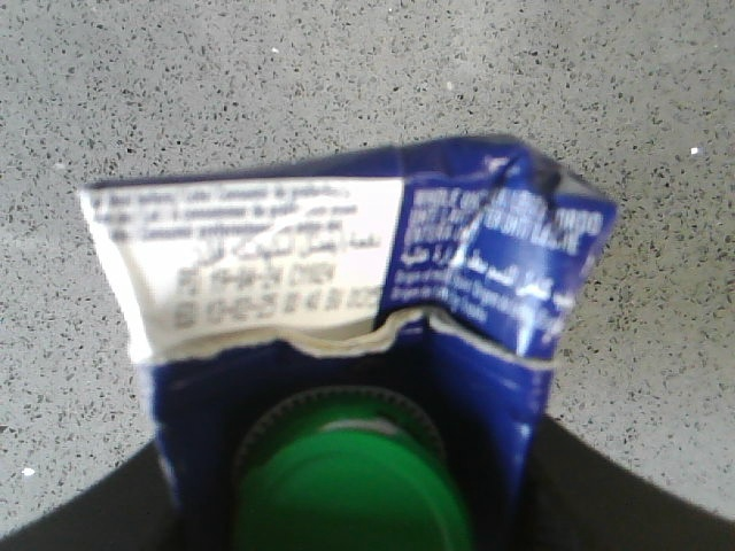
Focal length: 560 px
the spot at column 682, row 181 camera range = 28 centimeters
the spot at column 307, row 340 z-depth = 8 centimeters
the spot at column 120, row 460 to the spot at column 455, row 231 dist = 25 centimeters
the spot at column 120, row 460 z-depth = 27 centimeters
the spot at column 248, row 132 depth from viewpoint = 28 centimeters
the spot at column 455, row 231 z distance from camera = 8 centimeters
